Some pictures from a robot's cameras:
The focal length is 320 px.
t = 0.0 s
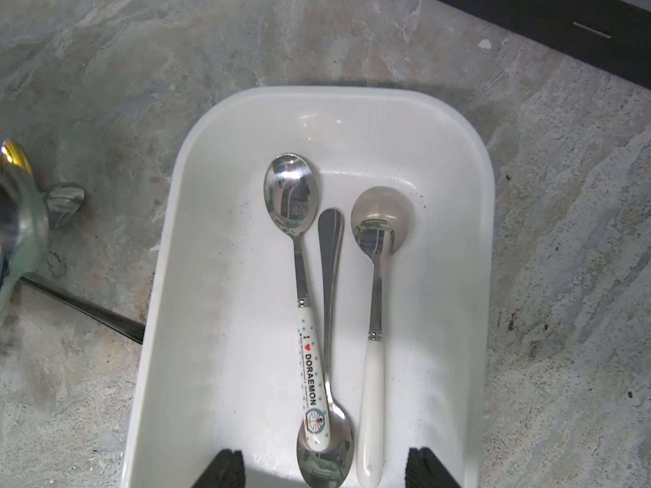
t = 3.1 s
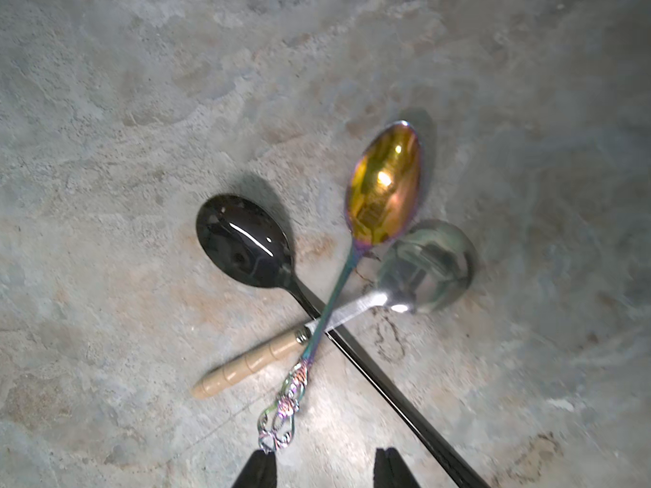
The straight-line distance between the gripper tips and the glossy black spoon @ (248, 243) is 0.10 m.
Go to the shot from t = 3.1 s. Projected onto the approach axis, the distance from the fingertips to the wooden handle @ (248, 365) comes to 0.08 m.
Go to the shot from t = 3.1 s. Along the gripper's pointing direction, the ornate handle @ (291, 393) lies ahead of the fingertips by 0.07 m.
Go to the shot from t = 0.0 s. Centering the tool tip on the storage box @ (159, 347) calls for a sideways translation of 0.08 m left.
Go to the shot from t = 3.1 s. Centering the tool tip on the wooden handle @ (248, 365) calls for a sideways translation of 0.04 m left.
